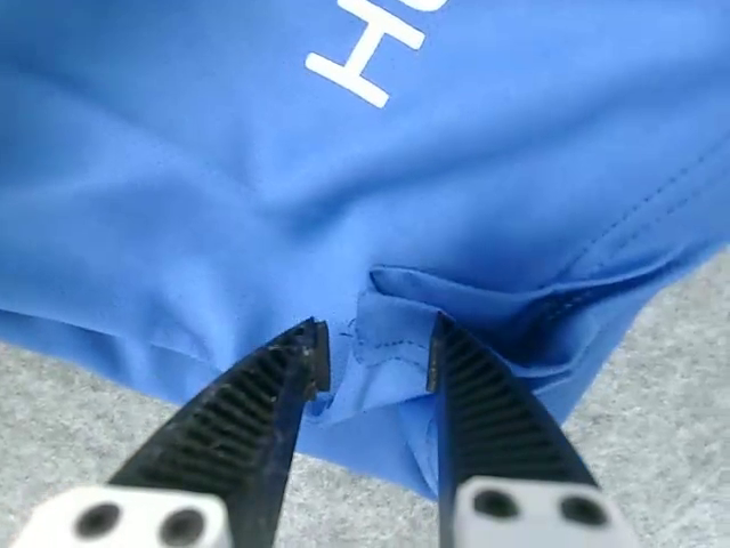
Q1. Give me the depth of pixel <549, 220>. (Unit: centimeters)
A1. Maybe 12.9cm.

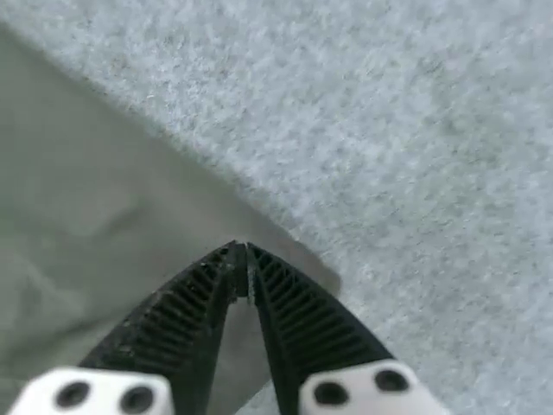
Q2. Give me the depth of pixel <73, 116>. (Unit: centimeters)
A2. Maybe 17.3cm.

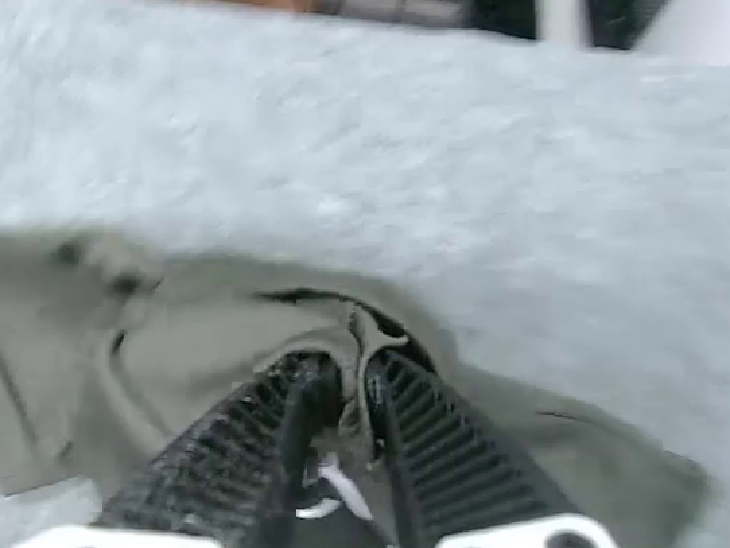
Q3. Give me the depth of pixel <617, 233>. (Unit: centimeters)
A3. Maybe 28.0cm.

